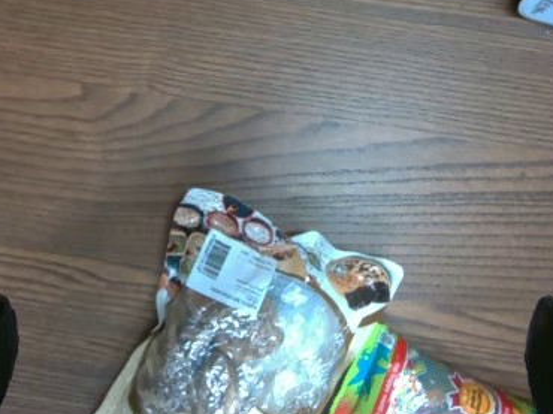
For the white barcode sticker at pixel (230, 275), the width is 4.8 centimetres.
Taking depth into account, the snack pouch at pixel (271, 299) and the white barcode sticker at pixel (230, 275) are 2.9 centimetres apart.
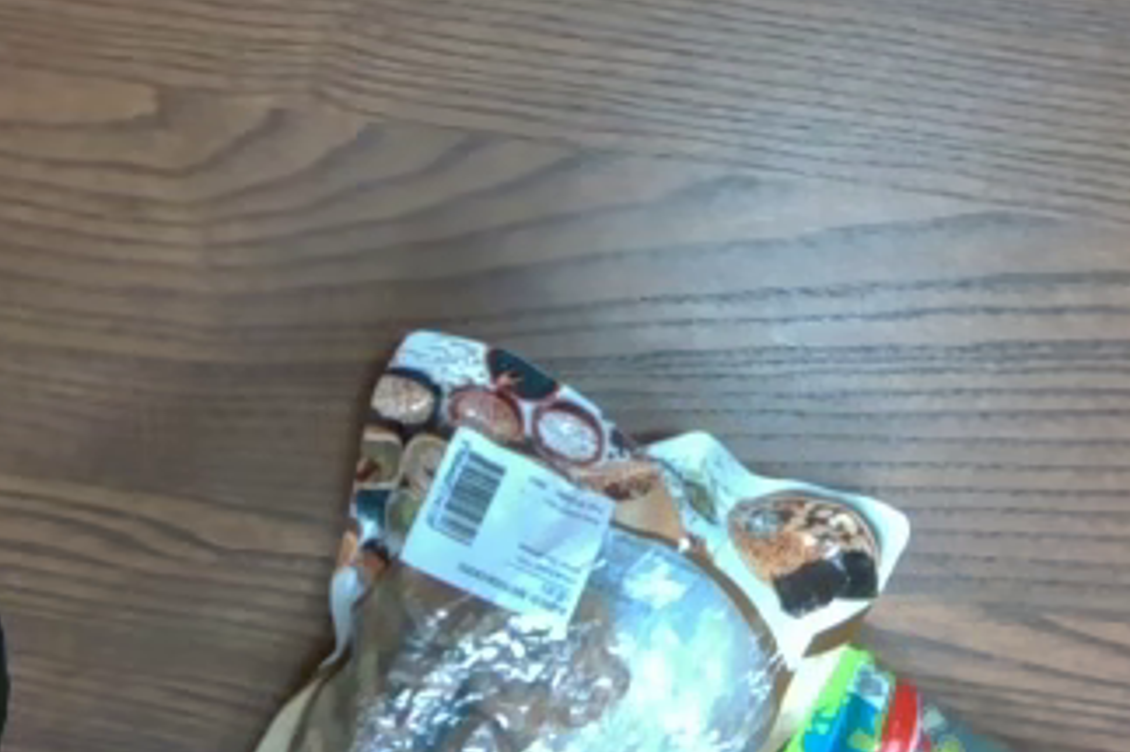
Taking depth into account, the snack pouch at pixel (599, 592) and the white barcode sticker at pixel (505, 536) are 2.9 centimetres apart.
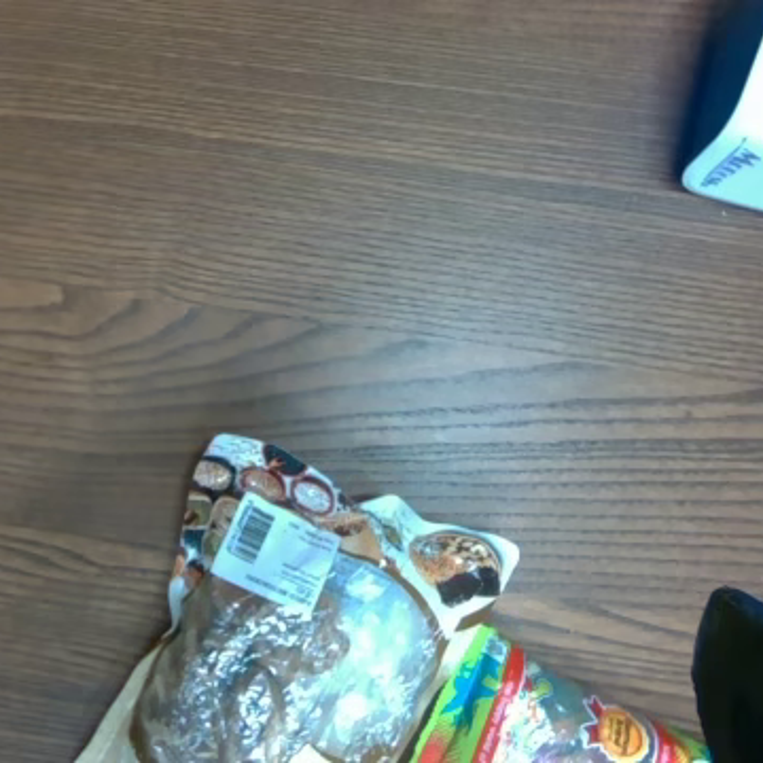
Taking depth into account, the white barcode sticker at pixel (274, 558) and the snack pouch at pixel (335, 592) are 3.1 centimetres apart.
